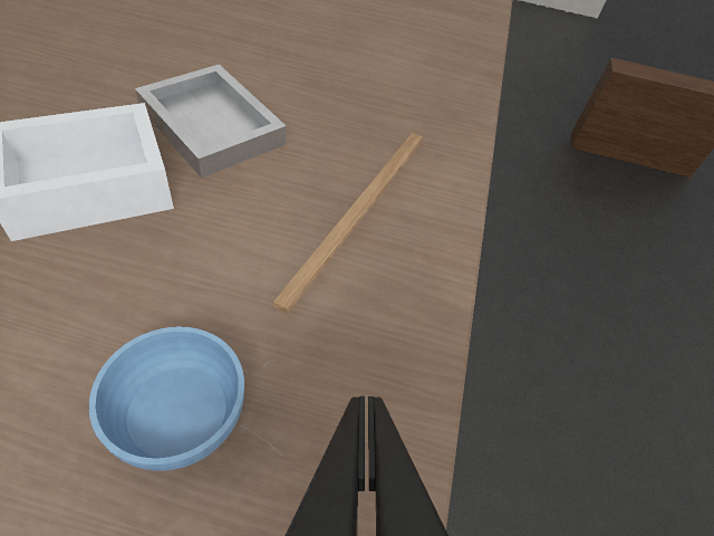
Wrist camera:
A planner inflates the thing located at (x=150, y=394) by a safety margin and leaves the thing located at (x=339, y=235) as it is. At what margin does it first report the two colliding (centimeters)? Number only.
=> 4.3
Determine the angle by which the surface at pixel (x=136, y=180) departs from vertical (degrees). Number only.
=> 1
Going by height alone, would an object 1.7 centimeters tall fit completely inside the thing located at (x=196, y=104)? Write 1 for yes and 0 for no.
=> 0
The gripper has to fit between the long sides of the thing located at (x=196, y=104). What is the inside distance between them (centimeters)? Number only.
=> 5.1
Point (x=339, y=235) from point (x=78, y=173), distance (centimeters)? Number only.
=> 16.1
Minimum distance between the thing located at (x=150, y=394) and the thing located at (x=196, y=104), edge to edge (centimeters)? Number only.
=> 12.7
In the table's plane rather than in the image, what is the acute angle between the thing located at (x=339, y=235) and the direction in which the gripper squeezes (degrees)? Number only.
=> 62
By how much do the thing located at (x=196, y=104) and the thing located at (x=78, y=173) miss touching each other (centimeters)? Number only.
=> 0.9
